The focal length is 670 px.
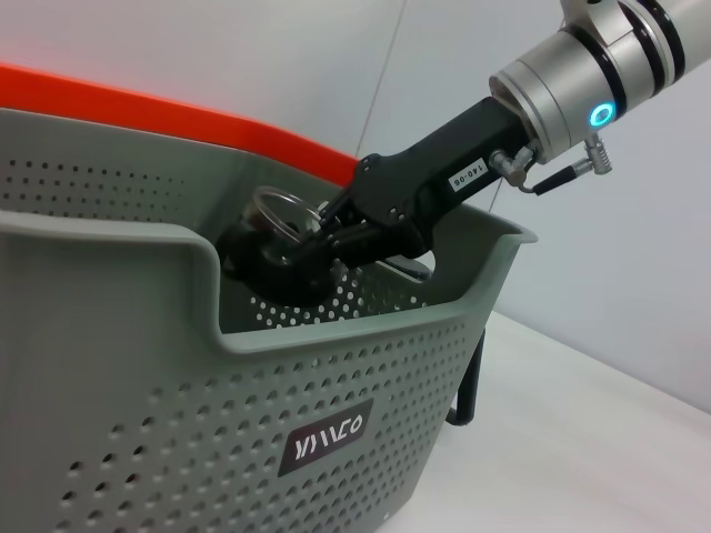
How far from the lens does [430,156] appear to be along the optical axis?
393 mm

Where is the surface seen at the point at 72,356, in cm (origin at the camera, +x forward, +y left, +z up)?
(17.4, 7.0, -2.2)

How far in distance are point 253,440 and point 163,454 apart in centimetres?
4.0

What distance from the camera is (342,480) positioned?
319mm

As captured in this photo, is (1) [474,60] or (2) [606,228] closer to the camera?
(1) [474,60]

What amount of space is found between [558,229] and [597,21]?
60.9 cm

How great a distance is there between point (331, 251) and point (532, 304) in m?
0.62

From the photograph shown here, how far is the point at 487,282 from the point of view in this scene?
13.90 inches

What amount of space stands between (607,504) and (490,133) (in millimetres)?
325

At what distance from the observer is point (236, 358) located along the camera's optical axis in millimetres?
217

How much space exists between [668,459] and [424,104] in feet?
1.43

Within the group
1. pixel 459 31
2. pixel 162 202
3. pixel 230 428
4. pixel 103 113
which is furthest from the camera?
pixel 459 31

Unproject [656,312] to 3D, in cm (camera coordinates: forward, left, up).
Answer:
(87.1, -39.2, -5.3)

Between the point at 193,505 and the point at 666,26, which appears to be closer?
the point at 193,505

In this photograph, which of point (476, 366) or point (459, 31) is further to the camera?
point (459, 31)

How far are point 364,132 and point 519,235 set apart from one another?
328mm

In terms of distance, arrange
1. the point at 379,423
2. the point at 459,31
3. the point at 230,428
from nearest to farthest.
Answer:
the point at 230,428, the point at 379,423, the point at 459,31

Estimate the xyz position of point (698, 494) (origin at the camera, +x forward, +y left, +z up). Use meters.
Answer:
(0.603, -0.309, -0.198)

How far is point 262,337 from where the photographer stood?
223 mm

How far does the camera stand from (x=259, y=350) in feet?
0.71

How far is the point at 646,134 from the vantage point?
2.839ft

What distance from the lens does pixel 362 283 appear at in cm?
49.2

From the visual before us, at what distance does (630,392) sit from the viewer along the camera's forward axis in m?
0.82
